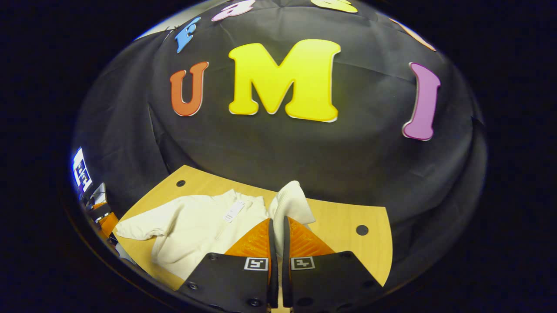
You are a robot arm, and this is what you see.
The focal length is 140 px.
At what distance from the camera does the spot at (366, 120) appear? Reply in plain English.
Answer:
The depth is 33.7 cm.
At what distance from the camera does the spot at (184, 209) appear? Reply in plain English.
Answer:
That's 43.4 cm.
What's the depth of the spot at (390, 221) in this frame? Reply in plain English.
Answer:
50.5 cm from the camera.
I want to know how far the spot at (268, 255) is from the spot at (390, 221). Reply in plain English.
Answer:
I'd say 79.4 cm.
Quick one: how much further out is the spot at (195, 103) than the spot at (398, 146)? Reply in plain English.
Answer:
14.8 cm more distance.
